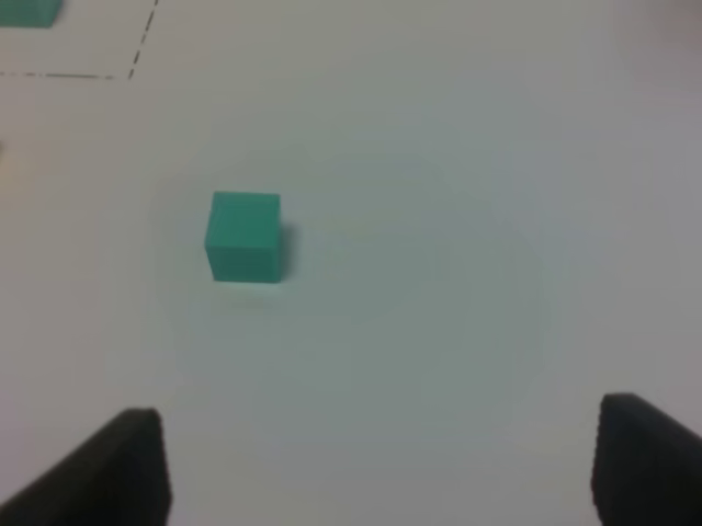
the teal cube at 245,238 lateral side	Left
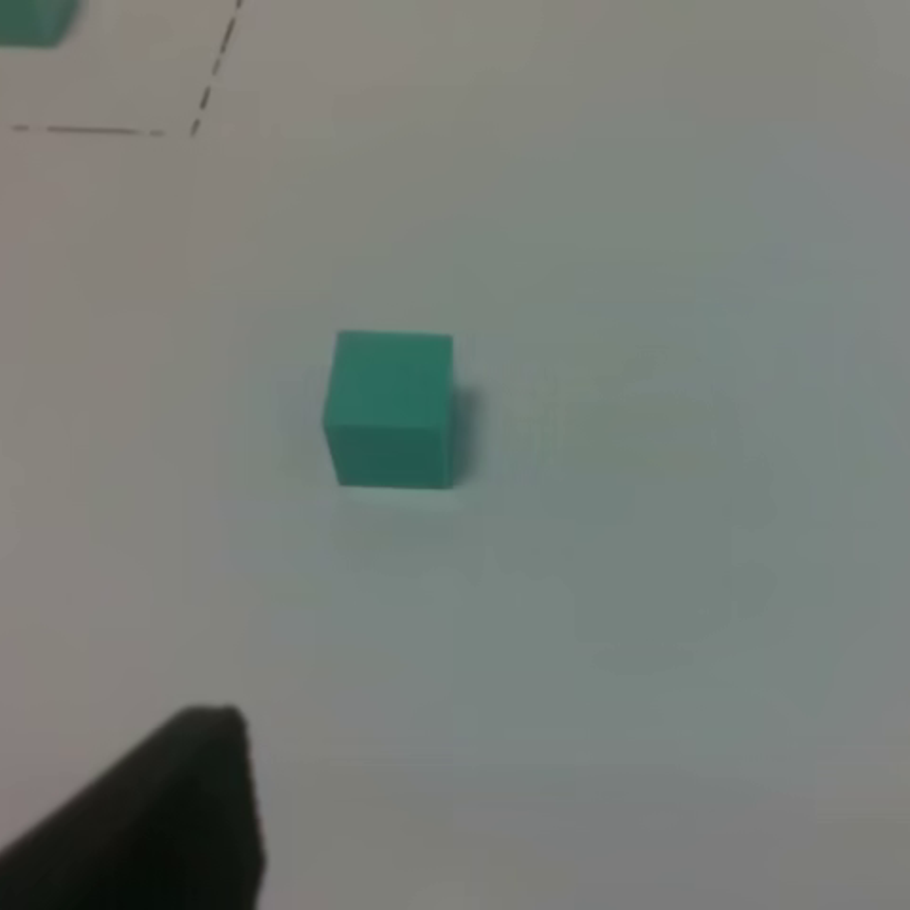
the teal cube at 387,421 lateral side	Left
